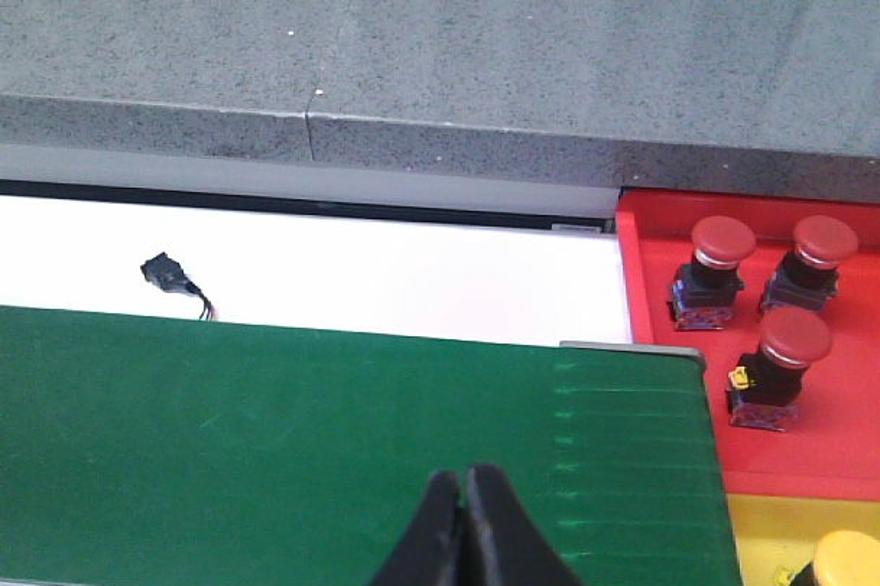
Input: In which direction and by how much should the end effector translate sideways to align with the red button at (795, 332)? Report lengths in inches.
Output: Probably 7.0 in right.
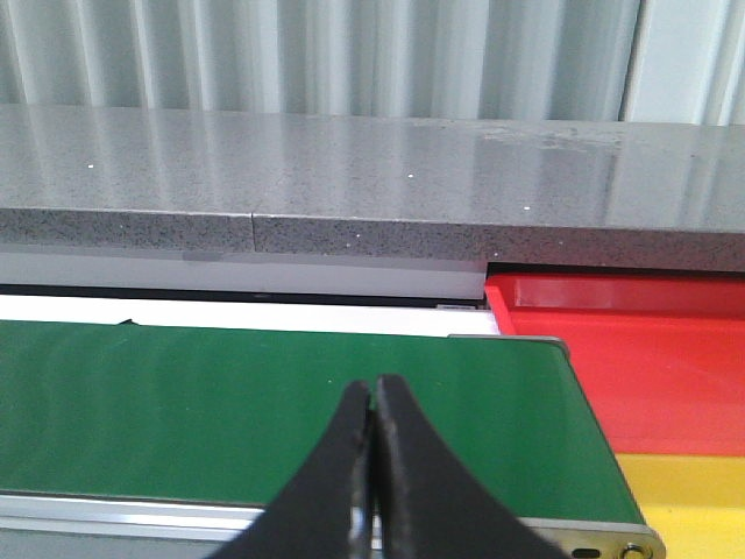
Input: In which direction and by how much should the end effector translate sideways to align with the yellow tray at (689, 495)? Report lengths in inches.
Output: Probably 7.2 in right.
